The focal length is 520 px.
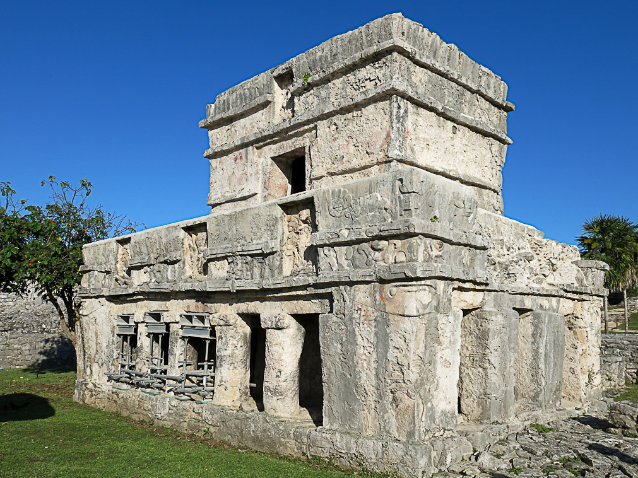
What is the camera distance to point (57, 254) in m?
11.4

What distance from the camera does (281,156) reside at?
887 centimetres

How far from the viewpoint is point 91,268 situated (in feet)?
33.2

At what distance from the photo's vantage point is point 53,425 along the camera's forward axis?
7.85m

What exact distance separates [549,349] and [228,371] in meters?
4.41

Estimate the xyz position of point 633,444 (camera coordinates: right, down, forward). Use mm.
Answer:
(3538, 2307, 5837)

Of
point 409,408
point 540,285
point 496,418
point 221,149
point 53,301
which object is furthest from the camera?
point 53,301

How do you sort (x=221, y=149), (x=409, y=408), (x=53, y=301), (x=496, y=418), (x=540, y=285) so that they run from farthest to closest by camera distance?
(x=53, y=301)
(x=221, y=149)
(x=540, y=285)
(x=496, y=418)
(x=409, y=408)

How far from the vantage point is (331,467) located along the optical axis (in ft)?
17.1

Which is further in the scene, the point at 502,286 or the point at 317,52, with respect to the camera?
the point at 317,52

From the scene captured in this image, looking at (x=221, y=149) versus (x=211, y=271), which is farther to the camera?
(x=221, y=149)

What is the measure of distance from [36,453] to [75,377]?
297 inches

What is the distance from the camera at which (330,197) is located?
5815mm

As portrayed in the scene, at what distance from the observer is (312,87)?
27.2 feet

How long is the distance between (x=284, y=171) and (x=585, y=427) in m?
5.92

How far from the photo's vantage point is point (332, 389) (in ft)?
18.1

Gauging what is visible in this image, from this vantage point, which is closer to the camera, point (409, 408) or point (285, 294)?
point (409, 408)

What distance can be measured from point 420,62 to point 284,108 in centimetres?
253

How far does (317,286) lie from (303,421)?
1645mm

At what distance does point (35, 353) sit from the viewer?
1634 centimetres

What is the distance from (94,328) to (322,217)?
607 centimetres

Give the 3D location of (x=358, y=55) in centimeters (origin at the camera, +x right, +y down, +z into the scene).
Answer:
(58, -265, 754)

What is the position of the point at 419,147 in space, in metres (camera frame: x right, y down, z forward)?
(1.43, -1.30, 7.39)
